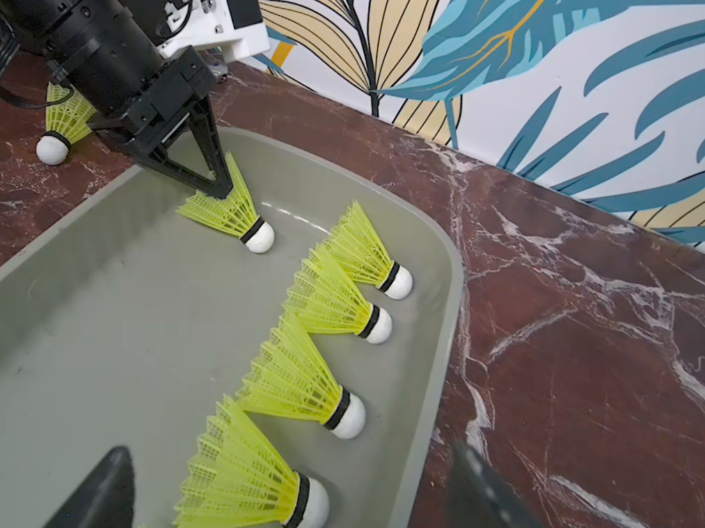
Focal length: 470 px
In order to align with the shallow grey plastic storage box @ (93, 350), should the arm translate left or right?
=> Looks like left.
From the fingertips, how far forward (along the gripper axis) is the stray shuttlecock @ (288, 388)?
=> 5.6 inches ahead.
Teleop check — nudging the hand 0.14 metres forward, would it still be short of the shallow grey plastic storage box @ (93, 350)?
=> Yep.
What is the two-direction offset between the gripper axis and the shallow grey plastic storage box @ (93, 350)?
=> It's 5.3 inches left and 5.5 inches down.
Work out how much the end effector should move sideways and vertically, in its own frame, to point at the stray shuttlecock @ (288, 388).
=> Move 0.1 inches left and 5.2 inches down.
